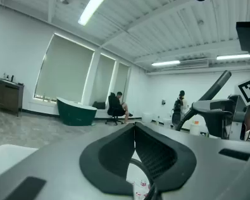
In camera coordinates, the green tub at column 76, row 111 has a depth of 2.68 m.
Pixel column 71, row 84 lies at roughly 3.20 m from the camera.
The camera sees pixel column 138, row 90 at a depth of 5.04 m.
Pixel column 99, row 107 is more remote from the camera than pixel column 166, row 56 by 0.84 m.
The camera depth at pixel column 154, row 118 is 5.09 m.
From the viewpoint of this photo, pixel column 181, row 39 is 2.22 m away.
The distance between the camera and pixel column 159, row 58 comes out to 3.33 m.
